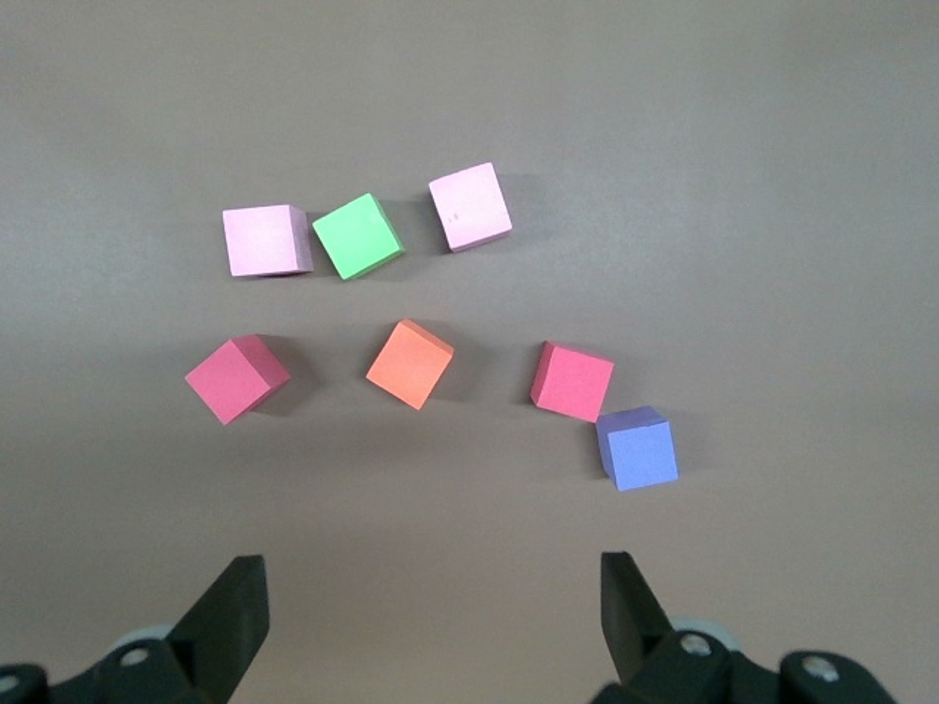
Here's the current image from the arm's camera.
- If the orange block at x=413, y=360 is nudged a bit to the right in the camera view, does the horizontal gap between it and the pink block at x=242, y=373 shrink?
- No.
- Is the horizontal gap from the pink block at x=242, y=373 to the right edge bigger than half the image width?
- Yes.
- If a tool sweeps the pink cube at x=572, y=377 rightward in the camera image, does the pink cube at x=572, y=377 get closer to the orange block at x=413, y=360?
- No.
